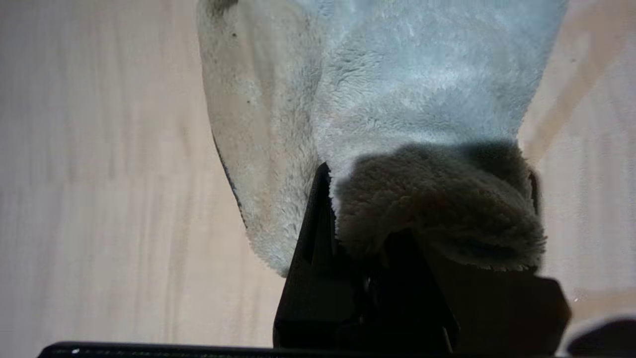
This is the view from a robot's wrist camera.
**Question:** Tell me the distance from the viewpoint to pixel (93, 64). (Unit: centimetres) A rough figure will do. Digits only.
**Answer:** 20

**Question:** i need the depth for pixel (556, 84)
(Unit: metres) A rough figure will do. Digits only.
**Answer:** 0.14

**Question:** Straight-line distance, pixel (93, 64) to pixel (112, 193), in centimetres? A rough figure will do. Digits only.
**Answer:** 8

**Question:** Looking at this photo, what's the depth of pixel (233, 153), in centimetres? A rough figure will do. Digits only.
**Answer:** 16

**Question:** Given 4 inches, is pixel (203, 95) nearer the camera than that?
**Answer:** nope

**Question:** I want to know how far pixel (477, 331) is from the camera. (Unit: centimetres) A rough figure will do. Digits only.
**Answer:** 14

